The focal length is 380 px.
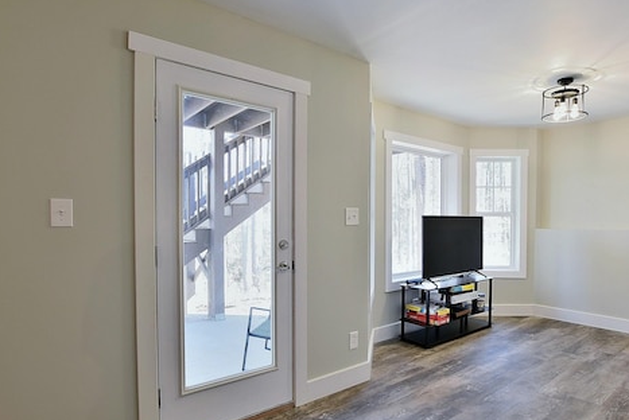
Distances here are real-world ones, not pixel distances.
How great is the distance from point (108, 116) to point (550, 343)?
4.08m

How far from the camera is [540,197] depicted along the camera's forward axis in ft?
15.3

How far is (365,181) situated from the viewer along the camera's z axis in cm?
290

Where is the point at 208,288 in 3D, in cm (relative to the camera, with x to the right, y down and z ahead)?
(-60, 46, 224)

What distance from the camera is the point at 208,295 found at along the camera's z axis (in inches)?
88.2

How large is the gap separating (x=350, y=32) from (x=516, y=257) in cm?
368

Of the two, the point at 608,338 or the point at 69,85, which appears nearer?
the point at 69,85

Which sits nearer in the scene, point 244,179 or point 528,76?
point 244,179

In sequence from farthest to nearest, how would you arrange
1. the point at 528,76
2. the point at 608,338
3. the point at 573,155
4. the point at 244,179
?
1. the point at 573,155
2. the point at 608,338
3. the point at 528,76
4. the point at 244,179

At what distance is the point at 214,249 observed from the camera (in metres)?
2.27

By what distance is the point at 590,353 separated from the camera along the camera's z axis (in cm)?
321

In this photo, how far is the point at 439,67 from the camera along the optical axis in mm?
2935

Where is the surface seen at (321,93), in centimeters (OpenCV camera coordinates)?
(6, -80, 267)

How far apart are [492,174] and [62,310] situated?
462 cm

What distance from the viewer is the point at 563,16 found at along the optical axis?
2086 mm

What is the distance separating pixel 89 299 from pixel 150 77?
3.70 feet

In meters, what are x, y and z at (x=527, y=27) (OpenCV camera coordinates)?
(1.31, -1.11, 2.24)

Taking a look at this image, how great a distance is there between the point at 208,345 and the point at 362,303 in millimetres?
1170

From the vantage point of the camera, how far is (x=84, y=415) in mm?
1864

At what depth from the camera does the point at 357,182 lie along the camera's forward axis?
112 inches

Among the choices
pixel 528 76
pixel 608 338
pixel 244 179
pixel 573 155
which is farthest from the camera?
pixel 573 155

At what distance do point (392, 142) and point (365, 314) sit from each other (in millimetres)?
1927

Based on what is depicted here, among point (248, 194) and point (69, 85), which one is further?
point (248, 194)
